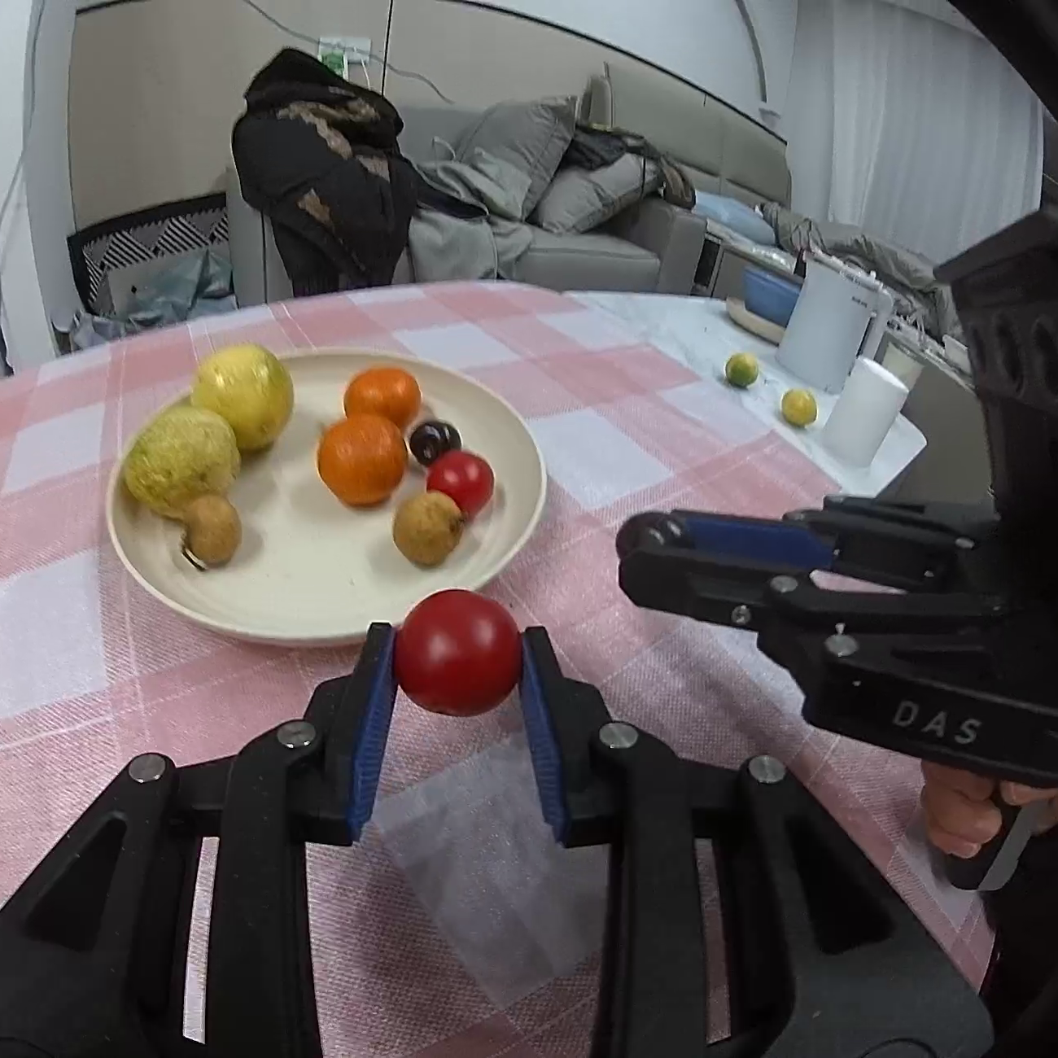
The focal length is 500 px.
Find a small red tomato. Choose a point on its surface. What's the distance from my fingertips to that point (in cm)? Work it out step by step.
Where the fingertips would meet: at (457, 641), depth ≈ 13.1 cm
Small red tomato: at (459, 644), depth ≈ 11.1 cm
Ahead = object depth − fingertip depth = 11.1 − 13.1 = -2.0 cm
Right of the fingertips ≈ 0.1 cm
Down from the fingertips ≈ -0.4 cm
Total distance = √(ahead² + right² + down²) = √((-2.0)² + 0.1² + (-0.4)²) = 2.0 cm
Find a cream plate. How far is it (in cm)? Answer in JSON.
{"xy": [318, 567], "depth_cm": 19.6}
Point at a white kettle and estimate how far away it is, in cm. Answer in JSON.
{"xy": [843, 313], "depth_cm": 60.3}
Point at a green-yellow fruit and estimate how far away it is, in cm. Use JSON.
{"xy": [242, 383], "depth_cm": 21.3}
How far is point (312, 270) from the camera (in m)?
0.817
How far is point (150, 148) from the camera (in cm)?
102.0
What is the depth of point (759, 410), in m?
0.551
